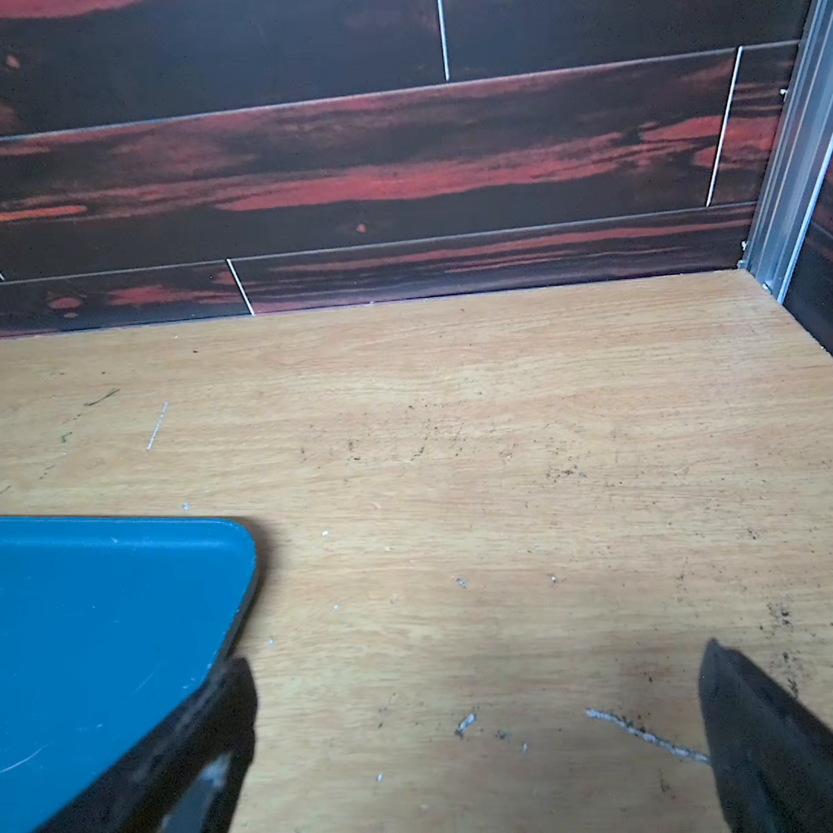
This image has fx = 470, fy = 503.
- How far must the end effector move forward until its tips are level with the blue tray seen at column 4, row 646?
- 8.3 centimetres
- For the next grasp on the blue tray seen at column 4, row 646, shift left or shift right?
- Left
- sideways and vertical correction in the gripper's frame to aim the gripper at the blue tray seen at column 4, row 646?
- 21.8 centimetres left; 9.8 centimetres down
